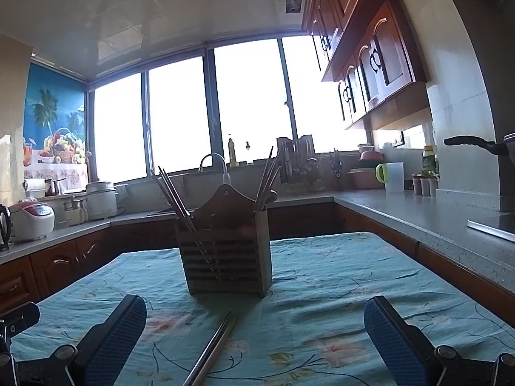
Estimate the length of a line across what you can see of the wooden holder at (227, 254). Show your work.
Actual size ≈ 18.8 cm
Edge pixels: (219, 187), (227, 292)
Size in the image = √((227 − 219)² + (292 − 187)²) = 105 px
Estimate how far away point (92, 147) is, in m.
2.247
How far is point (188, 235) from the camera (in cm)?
43.5
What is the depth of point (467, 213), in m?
0.534
